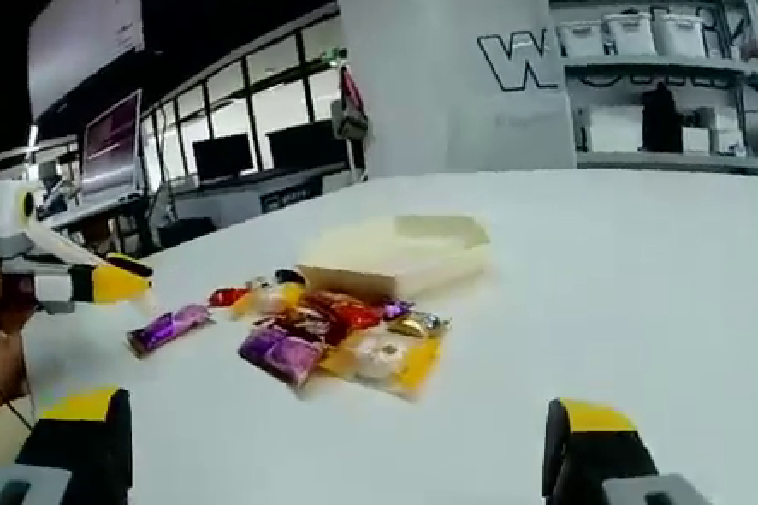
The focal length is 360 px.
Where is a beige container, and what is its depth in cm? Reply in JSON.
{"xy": [402, 257], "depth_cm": 41.4}
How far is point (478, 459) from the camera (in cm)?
13.4
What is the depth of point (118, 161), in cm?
74.3
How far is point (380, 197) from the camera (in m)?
0.881
